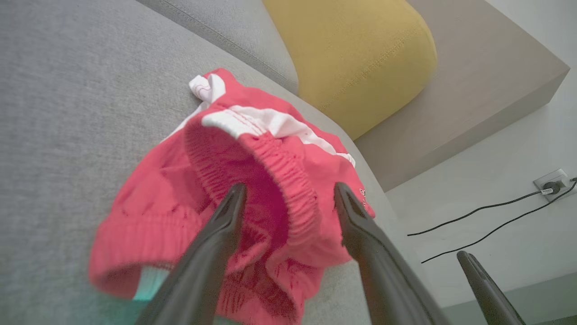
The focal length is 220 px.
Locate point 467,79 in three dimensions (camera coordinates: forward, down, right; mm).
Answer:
(670, -294, 562)

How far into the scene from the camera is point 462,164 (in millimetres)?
837

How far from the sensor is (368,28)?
0.552m

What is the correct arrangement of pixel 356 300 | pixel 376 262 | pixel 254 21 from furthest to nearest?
1. pixel 254 21
2. pixel 356 300
3. pixel 376 262

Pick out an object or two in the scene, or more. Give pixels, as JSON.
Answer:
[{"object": "elastic waistband", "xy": [288, 171]}]

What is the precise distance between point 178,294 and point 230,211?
0.035 m

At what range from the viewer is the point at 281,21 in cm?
71.4

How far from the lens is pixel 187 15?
1.255 ft

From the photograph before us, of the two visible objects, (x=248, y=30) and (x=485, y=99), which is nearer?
(x=248, y=30)

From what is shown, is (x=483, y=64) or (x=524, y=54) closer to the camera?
(x=524, y=54)

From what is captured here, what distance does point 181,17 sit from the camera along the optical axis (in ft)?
1.243

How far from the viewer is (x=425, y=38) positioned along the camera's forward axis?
0.560m

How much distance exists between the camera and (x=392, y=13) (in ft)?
1.784

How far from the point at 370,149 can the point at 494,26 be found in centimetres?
52.7

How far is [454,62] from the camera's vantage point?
69.5cm

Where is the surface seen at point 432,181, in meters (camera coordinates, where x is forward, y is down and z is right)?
(0.890, 0.036, 0.585)

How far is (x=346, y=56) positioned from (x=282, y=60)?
0.173 meters
